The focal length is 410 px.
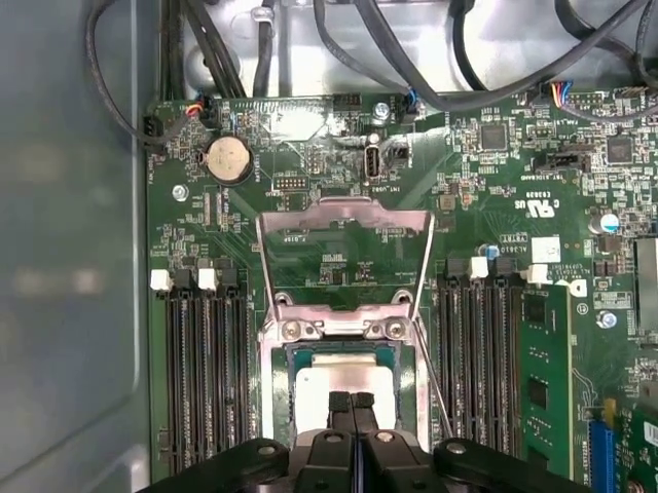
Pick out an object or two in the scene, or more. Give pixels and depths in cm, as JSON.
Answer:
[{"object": "coin battery", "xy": [227, 158], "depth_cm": 18.4}, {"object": "cpu cover", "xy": [344, 215], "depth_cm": 18.7}]

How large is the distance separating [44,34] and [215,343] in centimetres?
13.1

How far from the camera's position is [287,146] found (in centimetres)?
19.0

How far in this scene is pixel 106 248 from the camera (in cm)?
16.1

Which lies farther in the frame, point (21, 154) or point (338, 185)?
point (338, 185)

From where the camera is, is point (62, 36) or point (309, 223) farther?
point (309, 223)

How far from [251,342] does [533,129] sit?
0.163m

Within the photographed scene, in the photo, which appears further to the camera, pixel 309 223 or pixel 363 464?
pixel 309 223

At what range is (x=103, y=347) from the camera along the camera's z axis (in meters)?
0.157

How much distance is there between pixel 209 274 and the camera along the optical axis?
17.0cm

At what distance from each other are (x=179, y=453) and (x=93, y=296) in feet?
0.281

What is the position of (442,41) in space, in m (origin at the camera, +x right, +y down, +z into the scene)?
(0.058, -0.105, 0.203)

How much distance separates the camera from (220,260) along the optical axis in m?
0.189

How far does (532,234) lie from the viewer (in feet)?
0.612

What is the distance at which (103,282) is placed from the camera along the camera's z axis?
159mm

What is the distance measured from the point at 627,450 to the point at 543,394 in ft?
0.140

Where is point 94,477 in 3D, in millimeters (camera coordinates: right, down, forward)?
(-86, 84, 149)

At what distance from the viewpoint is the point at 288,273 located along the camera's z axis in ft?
0.618
